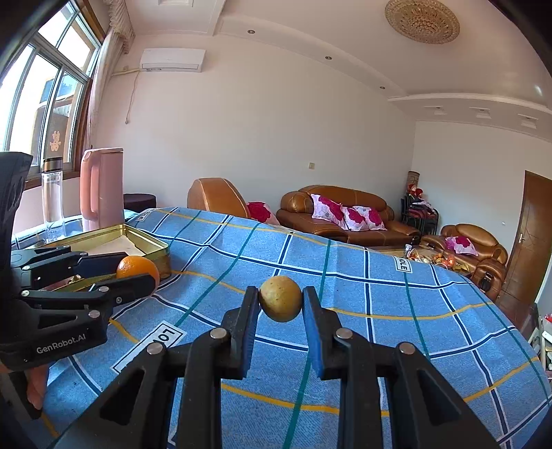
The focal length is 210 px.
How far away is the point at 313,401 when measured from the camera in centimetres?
14.8

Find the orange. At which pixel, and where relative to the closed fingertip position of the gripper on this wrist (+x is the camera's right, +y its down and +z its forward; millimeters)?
(137, 268), offset (-115, -12, 13)

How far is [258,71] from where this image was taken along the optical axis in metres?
2.15

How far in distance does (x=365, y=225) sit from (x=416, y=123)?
3138mm

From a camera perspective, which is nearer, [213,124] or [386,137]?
[213,124]

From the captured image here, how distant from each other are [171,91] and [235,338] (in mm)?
2828

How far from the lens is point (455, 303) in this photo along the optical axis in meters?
0.25

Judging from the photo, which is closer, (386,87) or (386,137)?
(386,87)

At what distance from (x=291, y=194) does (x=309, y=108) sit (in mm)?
1308

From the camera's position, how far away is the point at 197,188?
1.55 m

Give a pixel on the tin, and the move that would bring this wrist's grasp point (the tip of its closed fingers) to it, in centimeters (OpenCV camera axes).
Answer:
[152,242], offset (-23.9, -2.8, 22.0)

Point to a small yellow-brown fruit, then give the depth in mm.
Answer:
(281, 302), 108 mm

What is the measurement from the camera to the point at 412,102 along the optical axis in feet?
8.94

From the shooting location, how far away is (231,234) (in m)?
0.43

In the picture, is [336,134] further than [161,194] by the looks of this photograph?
Yes

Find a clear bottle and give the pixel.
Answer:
(52, 197)

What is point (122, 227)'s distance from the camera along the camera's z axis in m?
0.38

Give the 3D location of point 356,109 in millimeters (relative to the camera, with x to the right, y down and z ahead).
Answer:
(1298, -2129, 2877)

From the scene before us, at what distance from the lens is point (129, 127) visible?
1804 millimetres

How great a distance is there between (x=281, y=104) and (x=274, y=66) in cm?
60.6

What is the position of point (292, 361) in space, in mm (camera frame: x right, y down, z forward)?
(14, 130, 196)
